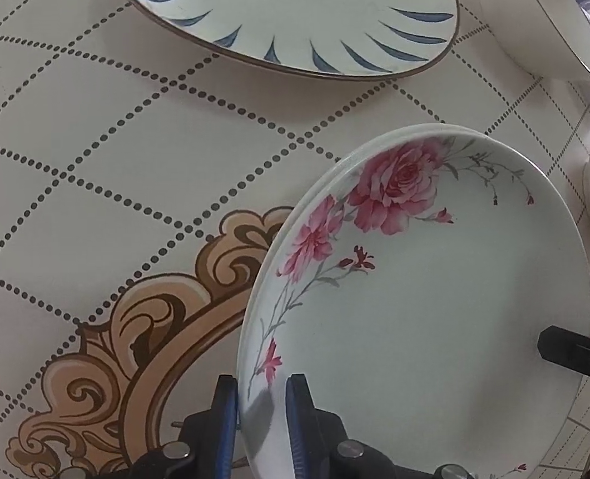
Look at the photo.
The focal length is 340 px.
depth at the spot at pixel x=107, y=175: 124 millimetres
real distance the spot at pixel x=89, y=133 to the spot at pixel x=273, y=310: 106 millimetres
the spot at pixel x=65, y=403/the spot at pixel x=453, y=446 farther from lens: the spot at pixel x=453, y=446
